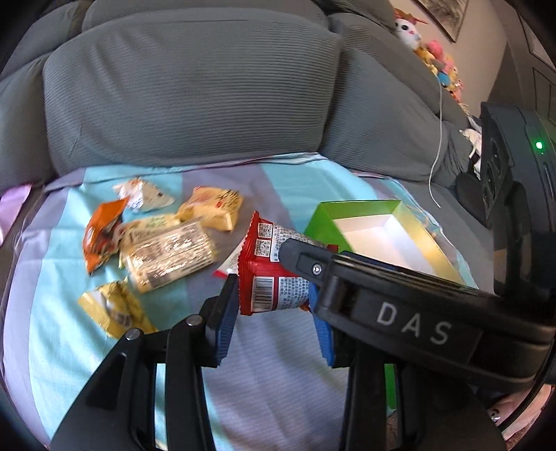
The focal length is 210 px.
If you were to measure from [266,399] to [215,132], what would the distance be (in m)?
0.409

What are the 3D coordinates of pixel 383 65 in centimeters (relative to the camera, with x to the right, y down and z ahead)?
(35.0, -53.9, 49.0)

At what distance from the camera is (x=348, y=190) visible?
0.459 m

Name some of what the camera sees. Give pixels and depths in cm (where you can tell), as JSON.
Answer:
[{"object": "white cable", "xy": [441, 136]}, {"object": "red snack packet", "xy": [271, 271], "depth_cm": 11.7}]

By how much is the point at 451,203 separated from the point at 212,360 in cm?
105.9

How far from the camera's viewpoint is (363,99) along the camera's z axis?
0.436 metres

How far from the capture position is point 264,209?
0.334 metres

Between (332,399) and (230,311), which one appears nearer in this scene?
(230,311)

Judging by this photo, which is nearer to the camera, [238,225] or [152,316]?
[152,316]

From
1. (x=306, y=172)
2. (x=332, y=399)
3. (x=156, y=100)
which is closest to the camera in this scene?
(x=332, y=399)

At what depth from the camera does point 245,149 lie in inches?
16.42

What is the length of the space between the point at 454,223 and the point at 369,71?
58.1 centimetres

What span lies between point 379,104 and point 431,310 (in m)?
0.575

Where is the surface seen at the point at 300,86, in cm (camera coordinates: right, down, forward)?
(4.4, -28.3, 36.2)

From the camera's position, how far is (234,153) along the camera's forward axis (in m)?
0.411

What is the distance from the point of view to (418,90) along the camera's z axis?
0.584 m

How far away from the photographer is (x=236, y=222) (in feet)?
0.940

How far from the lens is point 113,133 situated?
27.3 cm
